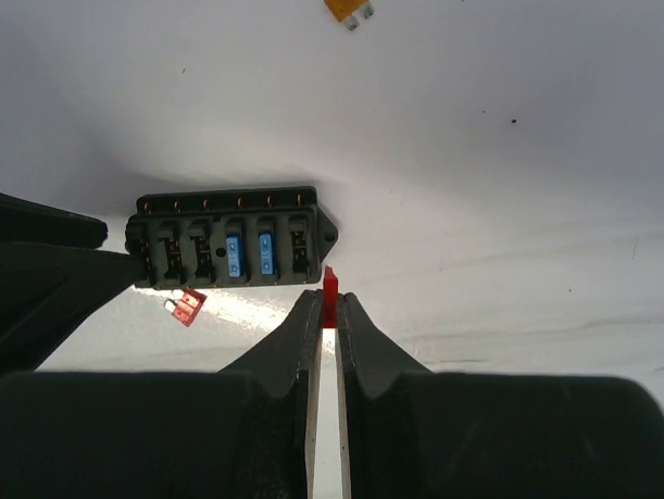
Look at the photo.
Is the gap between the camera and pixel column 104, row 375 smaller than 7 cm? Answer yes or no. Yes
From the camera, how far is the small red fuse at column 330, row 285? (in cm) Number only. 14.4
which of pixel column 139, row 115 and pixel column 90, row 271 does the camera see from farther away pixel column 139, row 115
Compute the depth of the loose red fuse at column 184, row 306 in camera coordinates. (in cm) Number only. 24.5
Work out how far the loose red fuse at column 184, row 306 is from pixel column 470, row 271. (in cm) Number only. 16.3
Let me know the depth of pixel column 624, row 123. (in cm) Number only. 21.6
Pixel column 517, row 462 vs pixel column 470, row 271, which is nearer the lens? pixel column 517, row 462
